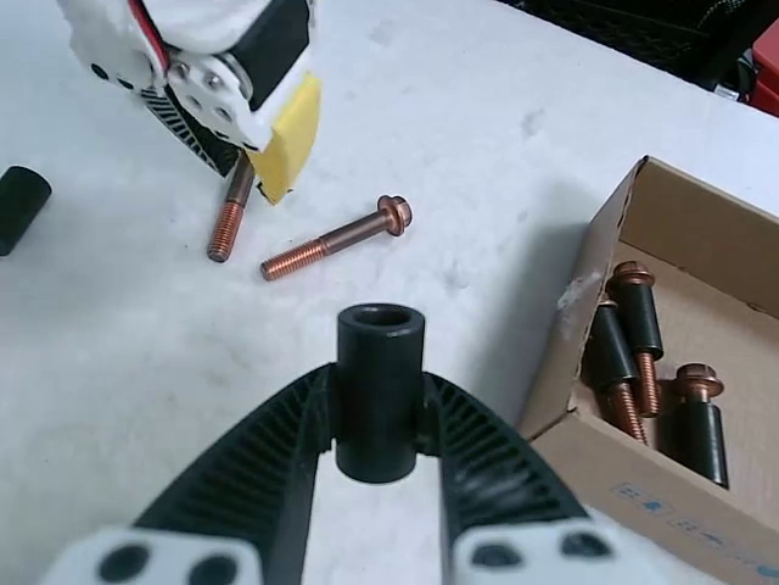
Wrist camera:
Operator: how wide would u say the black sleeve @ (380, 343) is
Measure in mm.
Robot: 20 millimetres.
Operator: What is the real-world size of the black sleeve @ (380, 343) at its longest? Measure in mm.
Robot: 43 millimetres.
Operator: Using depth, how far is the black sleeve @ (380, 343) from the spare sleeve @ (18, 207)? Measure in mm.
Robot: 183 millimetres.
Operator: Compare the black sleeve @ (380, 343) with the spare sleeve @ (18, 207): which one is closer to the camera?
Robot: The black sleeve.
